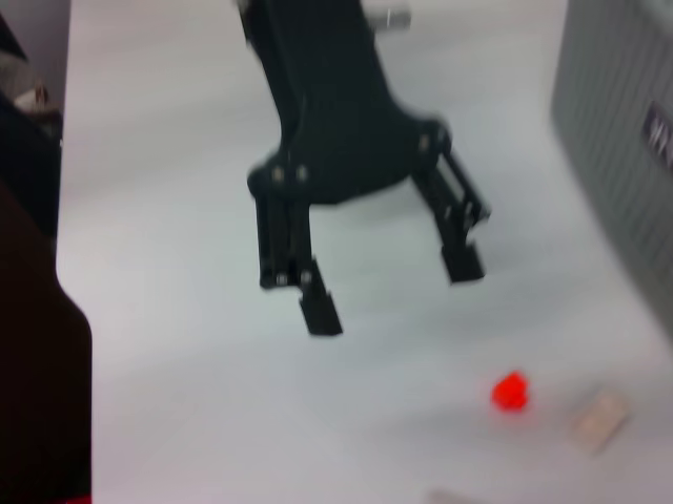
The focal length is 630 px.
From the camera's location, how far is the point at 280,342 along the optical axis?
383mm

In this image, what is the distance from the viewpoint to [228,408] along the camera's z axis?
1.183 feet

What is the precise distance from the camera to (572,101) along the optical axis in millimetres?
387

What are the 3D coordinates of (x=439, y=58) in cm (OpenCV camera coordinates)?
(7.9, -16.2, 52.7)

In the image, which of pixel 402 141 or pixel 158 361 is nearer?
pixel 402 141

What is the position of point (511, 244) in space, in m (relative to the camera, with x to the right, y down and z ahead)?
(0.108, -0.007, 0.410)

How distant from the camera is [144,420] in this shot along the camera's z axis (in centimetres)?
36.1

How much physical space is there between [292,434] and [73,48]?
428 millimetres

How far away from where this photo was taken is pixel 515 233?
41.4cm

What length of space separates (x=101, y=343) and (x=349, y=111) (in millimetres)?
248

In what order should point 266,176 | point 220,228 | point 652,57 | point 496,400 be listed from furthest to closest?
point 220,228 → point 496,400 → point 652,57 → point 266,176

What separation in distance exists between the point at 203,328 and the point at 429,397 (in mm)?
144

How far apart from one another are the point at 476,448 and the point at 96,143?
36.5 centimetres

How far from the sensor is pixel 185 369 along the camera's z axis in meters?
0.378

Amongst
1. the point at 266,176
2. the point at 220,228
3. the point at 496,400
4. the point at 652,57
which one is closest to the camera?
the point at 266,176

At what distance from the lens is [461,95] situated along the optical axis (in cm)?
49.8

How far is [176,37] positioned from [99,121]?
0.115 metres

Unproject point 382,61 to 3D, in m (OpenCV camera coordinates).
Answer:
(0.032, -0.161, 0.532)

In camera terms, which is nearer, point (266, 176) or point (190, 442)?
point (266, 176)

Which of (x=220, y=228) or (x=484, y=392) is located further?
(x=220, y=228)

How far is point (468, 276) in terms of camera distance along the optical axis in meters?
0.284

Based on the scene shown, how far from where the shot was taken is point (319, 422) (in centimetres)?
35.1

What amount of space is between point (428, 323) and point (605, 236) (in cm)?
12.7
